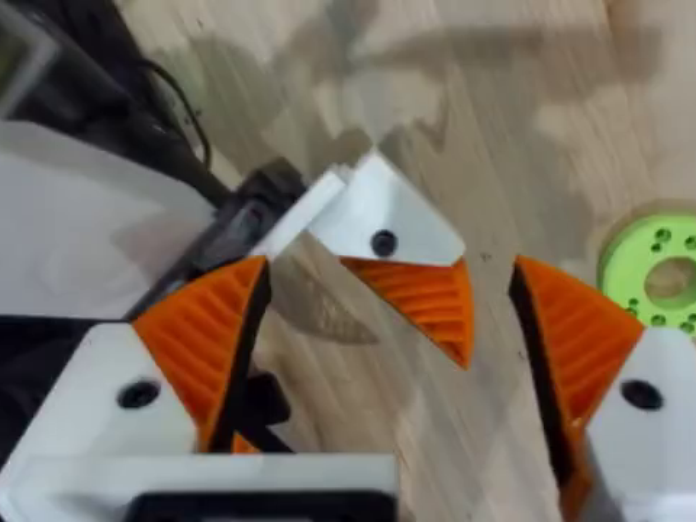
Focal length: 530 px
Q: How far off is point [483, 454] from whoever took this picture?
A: 17.1 in
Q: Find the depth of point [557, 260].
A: 14.5 in
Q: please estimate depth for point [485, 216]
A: 14.5 in
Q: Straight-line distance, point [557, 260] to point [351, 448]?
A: 9.2 in
